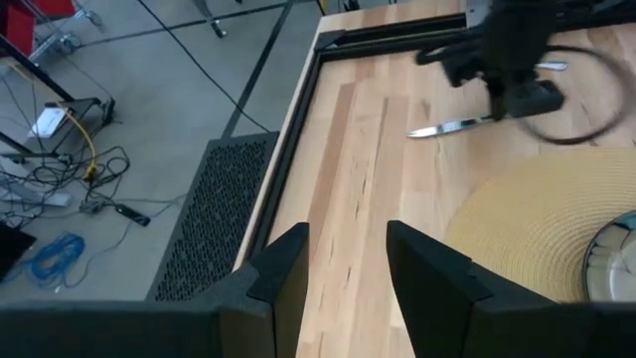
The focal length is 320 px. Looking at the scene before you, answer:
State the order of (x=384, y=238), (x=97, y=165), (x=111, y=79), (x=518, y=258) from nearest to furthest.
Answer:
(x=518, y=258)
(x=384, y=238)
(x=97, y=165)
(x=111, y=79)

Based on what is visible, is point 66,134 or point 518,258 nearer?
point 518,258

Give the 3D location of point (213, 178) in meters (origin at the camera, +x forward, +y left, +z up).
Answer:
(0.898, 0.299, 0.010)

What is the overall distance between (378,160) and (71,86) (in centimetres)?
367.1

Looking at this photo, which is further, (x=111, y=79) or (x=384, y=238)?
(x=111, y=79)

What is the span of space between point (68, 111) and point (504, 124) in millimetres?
2920

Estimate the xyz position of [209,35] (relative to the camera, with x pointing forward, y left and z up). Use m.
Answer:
(2.876, 1.000, 1.320)

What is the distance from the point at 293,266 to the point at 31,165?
299.4 cm

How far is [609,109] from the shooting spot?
43.3 cm

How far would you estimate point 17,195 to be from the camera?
6.790 ft

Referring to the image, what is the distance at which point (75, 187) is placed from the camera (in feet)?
6.902

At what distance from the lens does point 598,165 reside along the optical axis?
1.291 feet

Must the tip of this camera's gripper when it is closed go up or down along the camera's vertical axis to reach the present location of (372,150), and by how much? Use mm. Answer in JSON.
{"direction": "up", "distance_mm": 69}

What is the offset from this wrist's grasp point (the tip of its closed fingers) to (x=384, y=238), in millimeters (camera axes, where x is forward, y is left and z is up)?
(312, -73, -54)

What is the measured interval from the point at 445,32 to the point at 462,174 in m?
0.328

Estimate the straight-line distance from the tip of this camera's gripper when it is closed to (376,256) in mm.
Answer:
317

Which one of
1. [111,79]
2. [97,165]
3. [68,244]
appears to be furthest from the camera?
[111,79]

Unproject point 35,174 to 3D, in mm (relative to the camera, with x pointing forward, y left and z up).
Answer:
(2194, 1967, 53)

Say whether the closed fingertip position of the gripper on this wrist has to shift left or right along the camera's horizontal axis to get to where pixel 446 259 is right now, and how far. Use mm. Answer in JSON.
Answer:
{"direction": "right", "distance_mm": 20}

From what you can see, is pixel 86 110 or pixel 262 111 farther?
pixel 86 110

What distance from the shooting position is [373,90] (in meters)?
0.590

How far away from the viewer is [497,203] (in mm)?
402

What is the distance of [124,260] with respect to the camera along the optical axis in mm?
1615

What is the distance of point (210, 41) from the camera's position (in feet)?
9.212

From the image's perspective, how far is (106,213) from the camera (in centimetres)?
185.9

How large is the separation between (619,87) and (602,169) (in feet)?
0.500

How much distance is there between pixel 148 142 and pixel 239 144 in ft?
5.034
